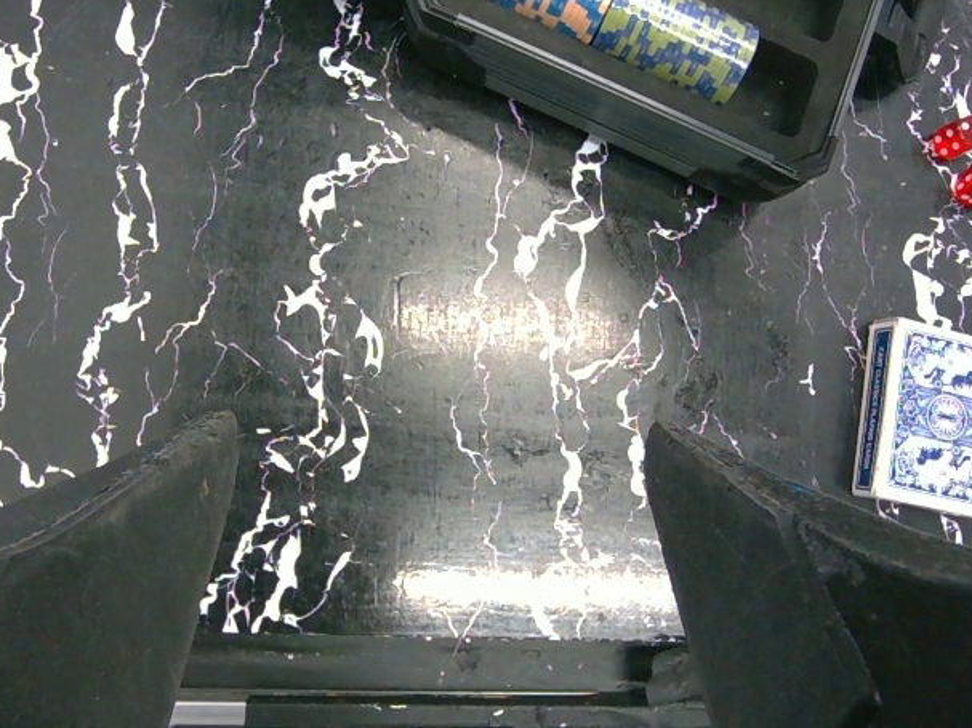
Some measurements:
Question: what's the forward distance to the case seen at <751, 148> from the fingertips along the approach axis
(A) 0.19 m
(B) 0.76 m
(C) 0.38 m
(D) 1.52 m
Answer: (A) 0.19 m

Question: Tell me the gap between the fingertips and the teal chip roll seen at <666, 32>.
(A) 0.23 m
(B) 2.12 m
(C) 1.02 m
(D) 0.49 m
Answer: (A) 0.23 m

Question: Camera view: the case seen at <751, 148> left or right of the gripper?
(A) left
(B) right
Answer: (B) right

